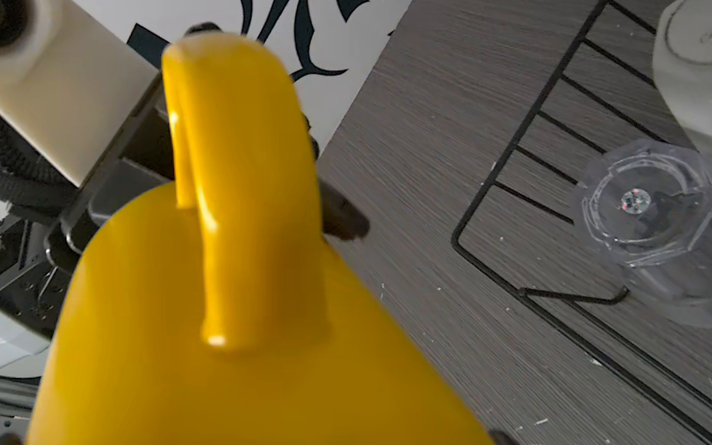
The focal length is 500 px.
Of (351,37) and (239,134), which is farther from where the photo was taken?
(351,37)

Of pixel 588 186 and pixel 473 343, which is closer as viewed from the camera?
pixel 588 186

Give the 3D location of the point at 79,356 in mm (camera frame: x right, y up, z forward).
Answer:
(-40, -18, 67)

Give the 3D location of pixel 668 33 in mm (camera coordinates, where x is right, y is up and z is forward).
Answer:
(148, 89, 272)

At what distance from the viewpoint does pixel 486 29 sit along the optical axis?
53.4 cm

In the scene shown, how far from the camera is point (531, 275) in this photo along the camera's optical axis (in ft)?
1.428

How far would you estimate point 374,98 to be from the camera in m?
0.623

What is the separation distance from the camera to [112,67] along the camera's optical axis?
154 millimetres

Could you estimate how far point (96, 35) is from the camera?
150 mm

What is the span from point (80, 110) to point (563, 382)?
37.1cm

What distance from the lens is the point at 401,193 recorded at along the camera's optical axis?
0.553m

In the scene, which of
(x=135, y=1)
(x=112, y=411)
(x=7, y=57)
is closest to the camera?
(x=112, y=411)

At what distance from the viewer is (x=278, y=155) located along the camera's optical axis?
0.072m

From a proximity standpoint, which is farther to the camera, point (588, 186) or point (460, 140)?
point (460, 140)

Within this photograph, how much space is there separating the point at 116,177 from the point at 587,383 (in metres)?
0.354

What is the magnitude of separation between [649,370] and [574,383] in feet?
0.154

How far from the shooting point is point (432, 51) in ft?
1.894

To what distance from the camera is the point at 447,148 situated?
1.724 feet

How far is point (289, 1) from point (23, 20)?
51.9 cm

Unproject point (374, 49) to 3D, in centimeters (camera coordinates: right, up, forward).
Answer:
(1.9, 22.8, 69.2)

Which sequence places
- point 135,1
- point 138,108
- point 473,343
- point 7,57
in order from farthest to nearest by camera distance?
point 135,1 > point 473,343 > point 138,108 > point 7,57

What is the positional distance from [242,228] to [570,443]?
0.383 meters

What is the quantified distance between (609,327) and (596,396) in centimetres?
4.4
